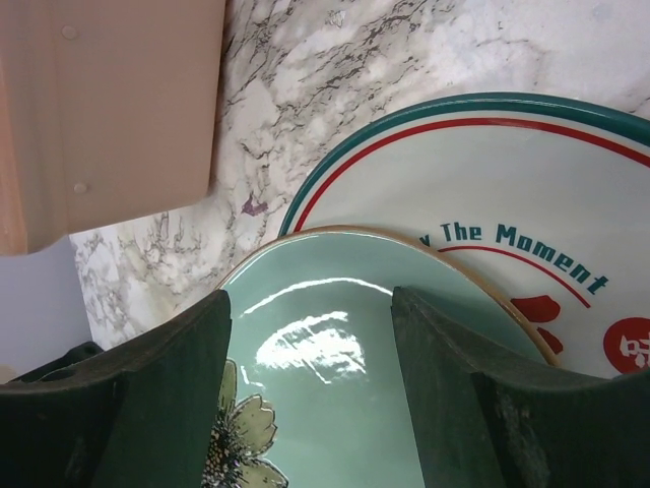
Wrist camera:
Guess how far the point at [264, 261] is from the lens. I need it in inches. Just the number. 6.9
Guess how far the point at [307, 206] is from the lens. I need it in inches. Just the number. 7.1
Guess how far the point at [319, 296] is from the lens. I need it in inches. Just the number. 6.5
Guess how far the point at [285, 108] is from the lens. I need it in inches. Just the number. 8.0
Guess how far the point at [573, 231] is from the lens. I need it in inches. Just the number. 4.6
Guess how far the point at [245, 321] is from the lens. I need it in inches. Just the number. 7.3
